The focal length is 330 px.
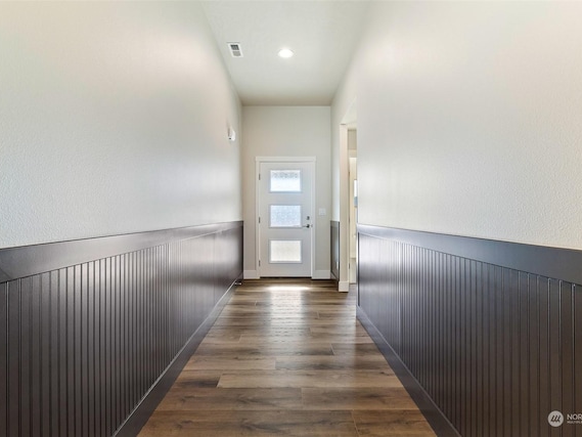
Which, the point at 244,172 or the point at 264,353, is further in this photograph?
the point at 244,172

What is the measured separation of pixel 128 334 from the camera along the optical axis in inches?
56.7

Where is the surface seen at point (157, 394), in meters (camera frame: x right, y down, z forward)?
(-0.69, 0.90, 1.72)

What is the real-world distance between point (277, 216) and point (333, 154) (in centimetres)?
130

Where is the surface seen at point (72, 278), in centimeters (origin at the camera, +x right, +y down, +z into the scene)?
(-69, 19, 106)

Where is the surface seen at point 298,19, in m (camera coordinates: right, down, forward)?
(0.06, -1.70, 2.85)

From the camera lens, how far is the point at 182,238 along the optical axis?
2153 millimetres

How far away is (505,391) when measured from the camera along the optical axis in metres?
1.01

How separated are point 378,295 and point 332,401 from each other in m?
0.93

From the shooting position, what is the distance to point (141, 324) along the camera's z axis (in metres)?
1.57

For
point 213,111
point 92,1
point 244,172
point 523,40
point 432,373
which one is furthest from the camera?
point 244,172

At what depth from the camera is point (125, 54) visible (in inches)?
55.6

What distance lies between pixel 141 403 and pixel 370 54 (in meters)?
2.78

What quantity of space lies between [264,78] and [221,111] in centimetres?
90

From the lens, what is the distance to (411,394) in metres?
1.79

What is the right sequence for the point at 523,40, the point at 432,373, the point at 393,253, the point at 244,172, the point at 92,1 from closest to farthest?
1. the point at 523,40
2. the point at 92,1
3. the point at 432,373
4. the point at 393,253
5. the point at 244,172

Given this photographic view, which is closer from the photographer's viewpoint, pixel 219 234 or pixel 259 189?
pixel 219 234

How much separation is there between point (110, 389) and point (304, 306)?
8.30 ft

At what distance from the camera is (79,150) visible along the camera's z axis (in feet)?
3.68

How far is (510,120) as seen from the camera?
3.25 ft

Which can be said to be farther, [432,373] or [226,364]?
[226,364]

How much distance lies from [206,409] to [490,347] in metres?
1.36

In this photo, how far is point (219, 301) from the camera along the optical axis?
10.9 feet
